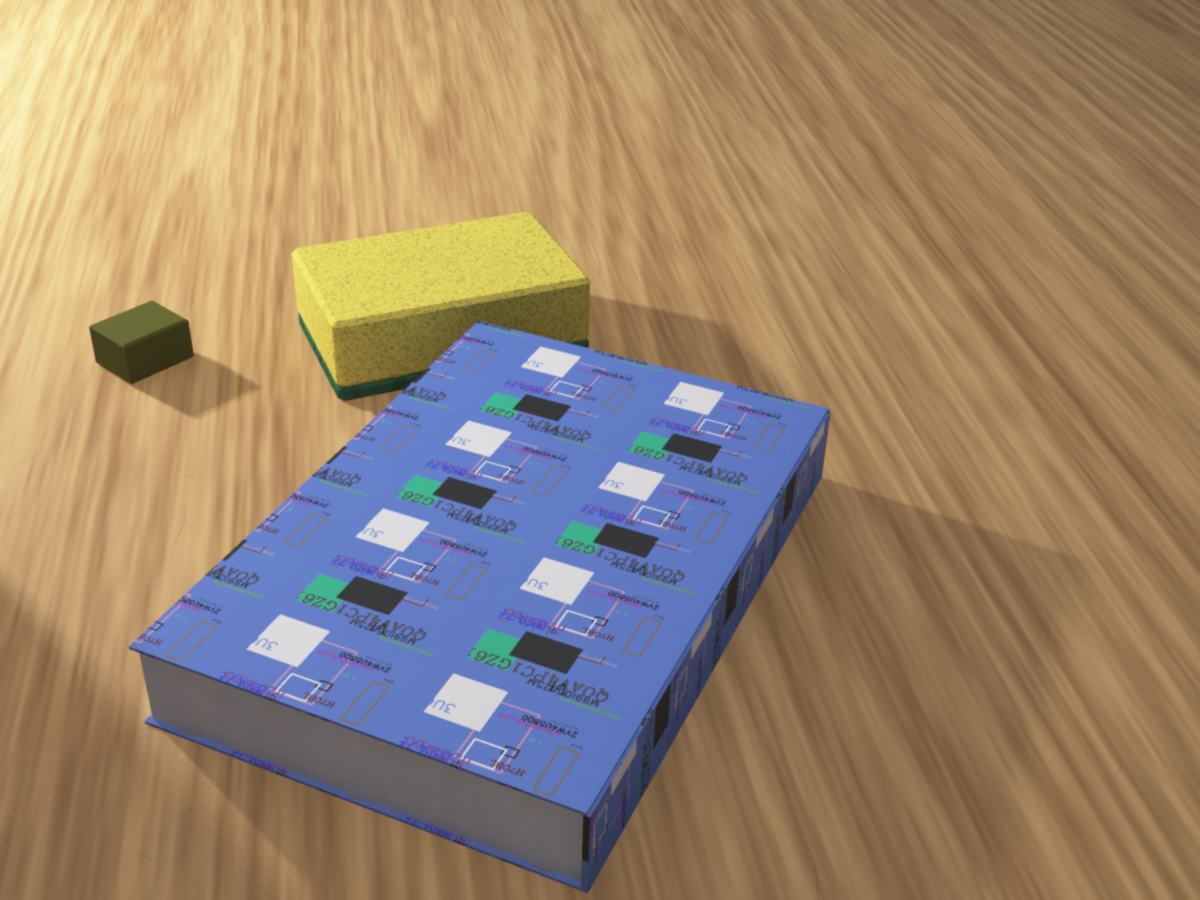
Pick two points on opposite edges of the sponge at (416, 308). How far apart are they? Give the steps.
Physical size ≈ 12.4 cm
Endpoints: (301, 327), (589, 282)
Apparent size = √((589 - 301)² + (327 - 282)²) = 291 px
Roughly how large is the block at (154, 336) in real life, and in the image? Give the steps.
Physical size ≈ 4.0 cm
Endpoints: (96, 360), (188, 323)
Apparent size = √((188 - 96)² + (360 - 323)²) = 99 px
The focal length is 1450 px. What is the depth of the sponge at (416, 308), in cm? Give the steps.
Depth = focal length × physical size / apparent size = 1450 × 12.4 / 291 = 61.8 cm
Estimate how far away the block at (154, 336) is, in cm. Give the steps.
Depth = focal length × physical size / apparent size = 1450 × 4.0 / 99 = 58.6 cm
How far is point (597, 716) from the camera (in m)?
0.400
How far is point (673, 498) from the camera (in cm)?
48.4
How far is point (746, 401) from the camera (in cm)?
53.5
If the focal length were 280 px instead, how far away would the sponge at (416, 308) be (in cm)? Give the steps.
Depth = focal length × physical size / apparent size = 280 × 12.4 / 291 = 11.9 cm
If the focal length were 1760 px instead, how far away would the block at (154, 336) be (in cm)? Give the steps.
Depth = focal length × physical size / apparent size = 1760 × 4.0 / 99 = 71.1 cm
